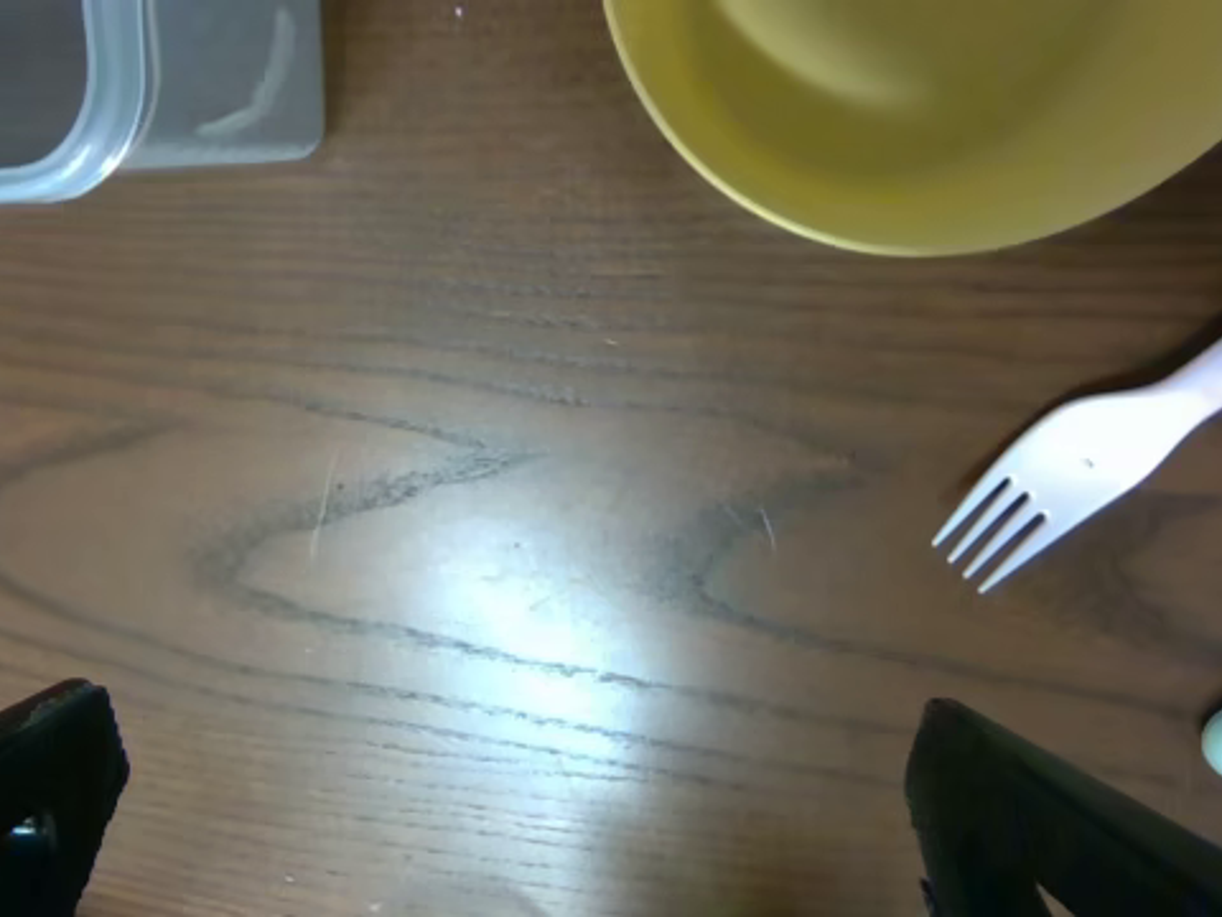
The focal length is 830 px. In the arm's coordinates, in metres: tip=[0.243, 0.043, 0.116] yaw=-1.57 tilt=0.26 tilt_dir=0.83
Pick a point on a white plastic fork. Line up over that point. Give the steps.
White plastic fork: pixel (1083, 457)
Spot straight below the gripper: (598, 463)
Offset right in the picture ≈ 0.112 m
Offset up in the picture ≈ 0.009 m
Picture right, in the arm's axes = (cos(yaw), sin(yaw)) = (cos(-1.57), sin(-1.57)) = (0.001, -1.000)
Picture up, in the arm's axes = (-sin(yaw), cos(yaw)) = (1.000, 0.001)
Move = offset right * picture right + offset up * picture up = 0.112 * (0.001, -1.000) + 0.009 * (1.000, 0.001) = (0.009, -0.112) m
Target = tip + move = (0.243, 0.043) + (0.009, -0.112) = (0.252, -0.069) m
Distance to move = sqrt(0.009^2 + (-0.112)^2) = 0.112 m
Lined up before moving (within 0.02 m)? 0.112 >= 0.02, so no
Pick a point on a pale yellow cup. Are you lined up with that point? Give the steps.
Pale yellow cup: pixel (912, 126)
Spot straight below the gripper: (598, 463)
Offset right in the picture ≈ 0.067 m
Offset up in the picture ≈ 0.082 m
Picture right, in the arm's axes = (cos(yaw), sin(yaw)) = (cos(-1.57), sin(-1.57)) = (0.001, -1.000)
Picture up, in the arm's axes = (-sin(yaw), cos(yaw)) = (1.000, 0.001)
Move = offset right * picture right + offset up * picture up = 0.067 * (0.001, -1.000) + 0.082 * (1.000, 0.001) = (0.082, -0.067) m
Target = tip + move = (0.243, 0.043) + (0.082, -0.067) = (0.325, -0.024) m
Distance to move = sqrt(0.082^2 + (-0.067)^2) = 0.106 m
Lined up (within 0.02 m)? 0.106 >= 0.02, so no
